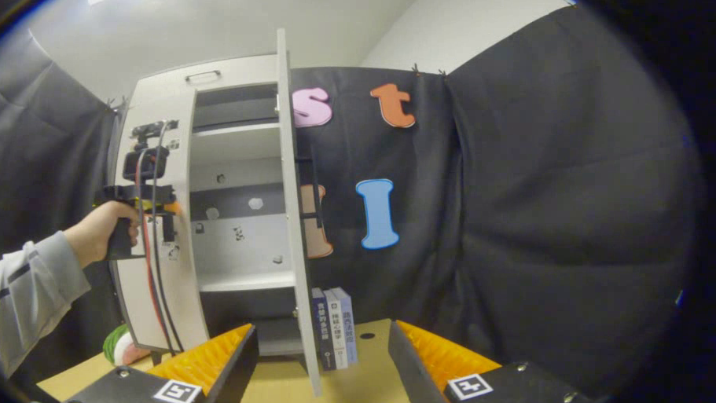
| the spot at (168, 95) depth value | 541 mm |
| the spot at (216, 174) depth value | 798 mm |
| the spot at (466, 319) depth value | 981 mm |
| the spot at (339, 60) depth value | 2282 mm |
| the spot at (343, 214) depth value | 986 mm |
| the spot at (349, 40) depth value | 1998 mm |
